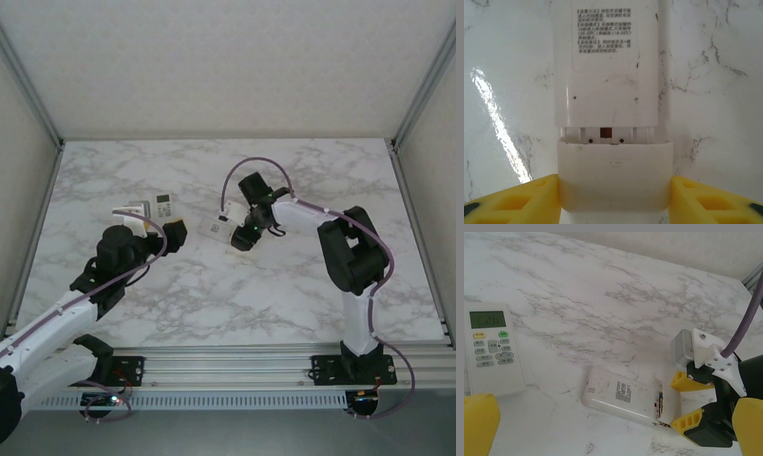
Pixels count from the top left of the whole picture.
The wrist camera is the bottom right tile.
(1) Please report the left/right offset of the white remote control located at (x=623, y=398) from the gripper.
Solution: right: 0.8 centimeters
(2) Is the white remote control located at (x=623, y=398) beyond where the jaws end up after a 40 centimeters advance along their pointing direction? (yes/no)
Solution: no
